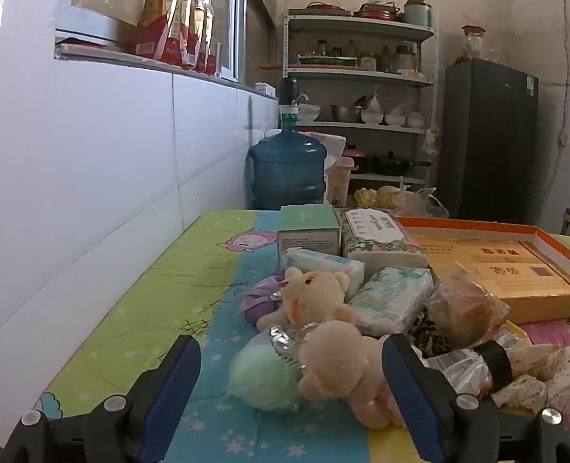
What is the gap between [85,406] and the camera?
0.176m

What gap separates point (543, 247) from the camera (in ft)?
1.366

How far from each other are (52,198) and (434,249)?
461mm

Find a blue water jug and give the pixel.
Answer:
[289, 169]

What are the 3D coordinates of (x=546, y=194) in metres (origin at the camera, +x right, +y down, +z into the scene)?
(1.818, -0.306, 1.638)

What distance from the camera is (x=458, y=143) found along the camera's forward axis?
179.7cm

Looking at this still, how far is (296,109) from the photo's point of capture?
1.015 metres

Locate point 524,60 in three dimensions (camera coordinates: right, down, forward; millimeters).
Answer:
(1849, -1405, 1667)

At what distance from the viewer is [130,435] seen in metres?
0.059

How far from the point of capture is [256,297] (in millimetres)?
274

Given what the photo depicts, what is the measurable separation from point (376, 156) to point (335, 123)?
15.07 inches

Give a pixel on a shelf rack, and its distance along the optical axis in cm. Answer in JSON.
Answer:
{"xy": [358, 102], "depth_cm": 204.0}

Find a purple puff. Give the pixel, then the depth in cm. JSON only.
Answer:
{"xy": [263, 298], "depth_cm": 27.0}

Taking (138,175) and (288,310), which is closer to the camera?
(288,310)

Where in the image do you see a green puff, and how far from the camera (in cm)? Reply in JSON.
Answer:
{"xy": [261, 378], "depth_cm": 17.0}

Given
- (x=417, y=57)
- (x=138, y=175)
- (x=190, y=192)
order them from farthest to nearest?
(x=417, y=57) > (x=190, y=192) > (x=138, y=175)

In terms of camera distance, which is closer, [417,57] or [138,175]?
[138,175]

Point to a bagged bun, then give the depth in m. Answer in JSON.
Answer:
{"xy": [466, 308], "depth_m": 0.208}

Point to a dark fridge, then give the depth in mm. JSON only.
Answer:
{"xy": [487, 143], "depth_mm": 1646}

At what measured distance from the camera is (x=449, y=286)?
0.223 m

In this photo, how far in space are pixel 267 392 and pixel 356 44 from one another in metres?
2.371

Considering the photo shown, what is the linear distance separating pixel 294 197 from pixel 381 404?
92.4cm

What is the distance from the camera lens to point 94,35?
1.004ft
